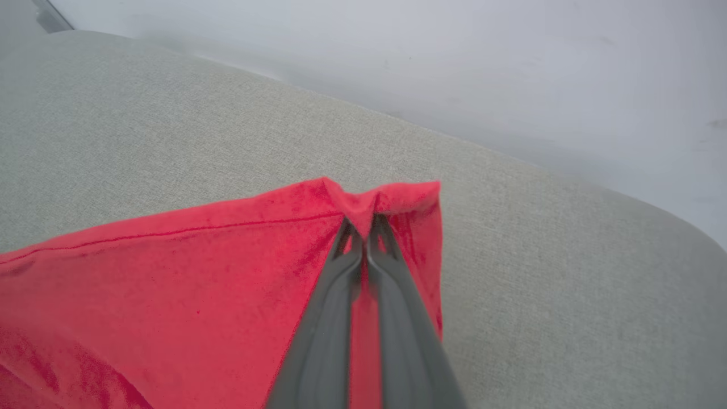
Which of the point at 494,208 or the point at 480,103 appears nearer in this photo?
the point at 494,208

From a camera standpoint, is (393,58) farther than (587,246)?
Yes

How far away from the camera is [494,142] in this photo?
0.526 meters

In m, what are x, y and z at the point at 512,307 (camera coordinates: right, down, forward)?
(0.133, 0.093, 0.241)

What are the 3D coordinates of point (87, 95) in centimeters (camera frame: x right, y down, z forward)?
(-36.8, -14.2, 35.6)

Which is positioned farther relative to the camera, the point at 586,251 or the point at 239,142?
the point at 239,142

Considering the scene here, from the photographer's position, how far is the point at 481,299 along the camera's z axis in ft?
0.798

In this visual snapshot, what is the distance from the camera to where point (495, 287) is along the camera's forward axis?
0.249 m

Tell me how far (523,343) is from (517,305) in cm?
3.1

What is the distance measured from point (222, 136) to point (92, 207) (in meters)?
0.150

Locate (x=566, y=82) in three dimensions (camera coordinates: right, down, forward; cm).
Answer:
(29.2, -17.0, 38.5)

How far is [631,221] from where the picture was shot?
292 millimetres

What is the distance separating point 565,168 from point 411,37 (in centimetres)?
37.1

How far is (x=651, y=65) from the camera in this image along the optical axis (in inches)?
12.77

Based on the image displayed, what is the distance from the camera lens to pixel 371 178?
0.301m

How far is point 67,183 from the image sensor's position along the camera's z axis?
11.39 inches

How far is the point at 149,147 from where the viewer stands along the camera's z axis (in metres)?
0.310

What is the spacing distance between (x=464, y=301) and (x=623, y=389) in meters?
0.146

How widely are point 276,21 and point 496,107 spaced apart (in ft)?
1.339

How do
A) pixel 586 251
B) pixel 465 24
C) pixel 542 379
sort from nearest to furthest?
pixel 542 379, pixel 586 251, pixel 465 24

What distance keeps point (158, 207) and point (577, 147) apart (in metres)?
0.616

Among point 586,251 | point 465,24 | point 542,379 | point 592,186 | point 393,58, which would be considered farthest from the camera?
point 393,58

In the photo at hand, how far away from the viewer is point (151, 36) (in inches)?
25.31
